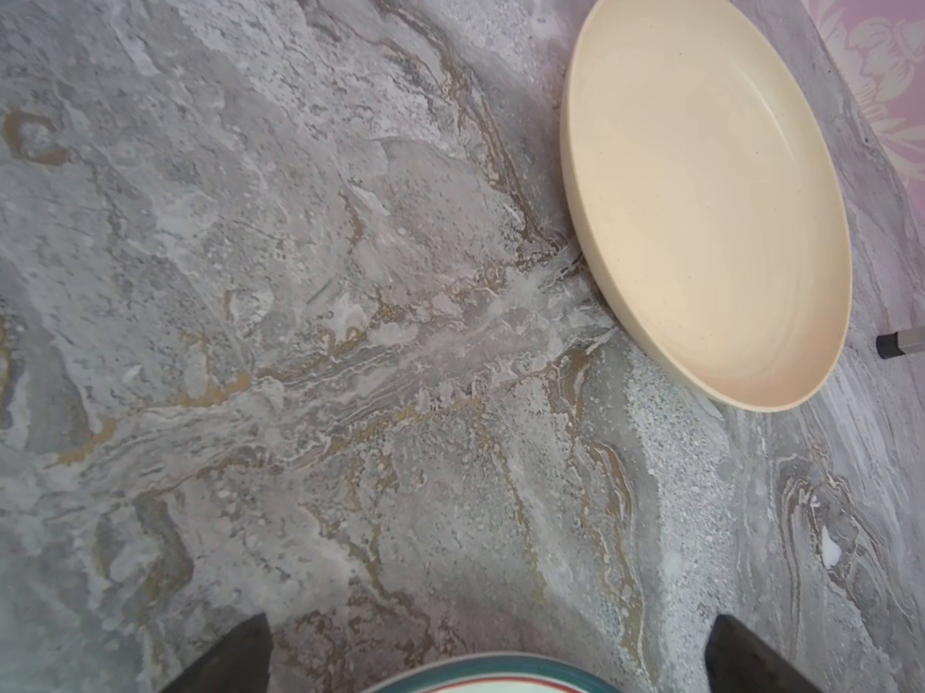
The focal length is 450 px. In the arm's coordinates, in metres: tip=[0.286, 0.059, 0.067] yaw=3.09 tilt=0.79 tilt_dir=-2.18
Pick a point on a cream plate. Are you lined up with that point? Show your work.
Cream plate: at (706, 197)
Where the gripper would land, going straight down: (398, 584)
Gap right in the image ≈ 0.165 m
Gap up in the image ≈ 0.168 m
Image right, in the arm's axes = (cos(yaw), sin(yaw)) = (cos(3.09), sin(3.09)) = (-0.999, 0.052)
Image up, in the arm's axes = (-sin(yaw), cos(yaw)) = (-0.052, -0.999)
Move = gap right × image right + gap up × image up = 0.165 × (-0.999, 0.052) + 0.168 × (-0.052, -0.999) = (-0.174, -0.159) m
New position = tip + move = (0.286, 0.059) + (-0.174, -0.159) = (0.112, -0.100) m
Distance to move = √((-0.174)² + (-0.159)²) = 0.236 m
Lined up (within 0.02 m)? 0.236 ≥ 0.02, so no
